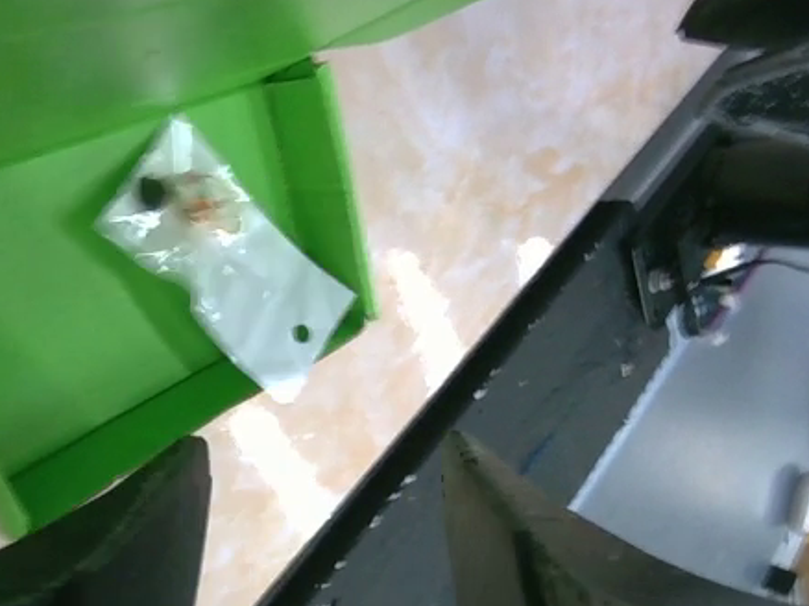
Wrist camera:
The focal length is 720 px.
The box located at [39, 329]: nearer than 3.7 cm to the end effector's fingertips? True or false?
False
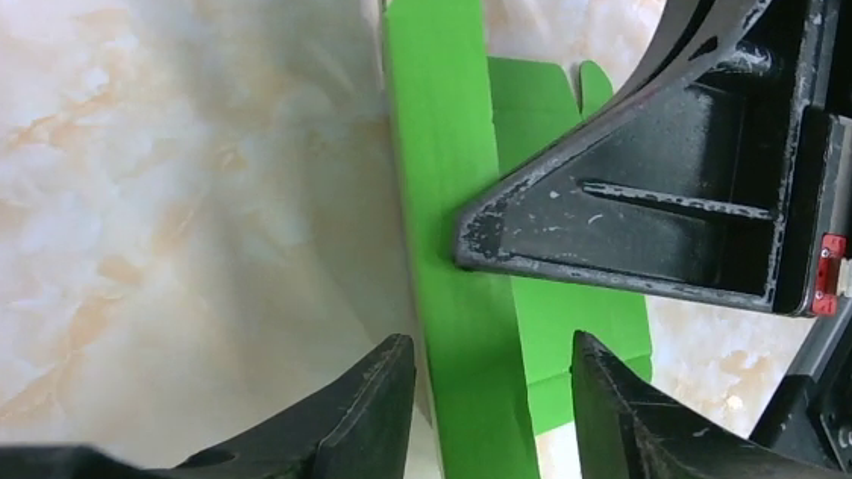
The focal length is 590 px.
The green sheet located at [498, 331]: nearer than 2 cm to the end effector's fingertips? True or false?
True
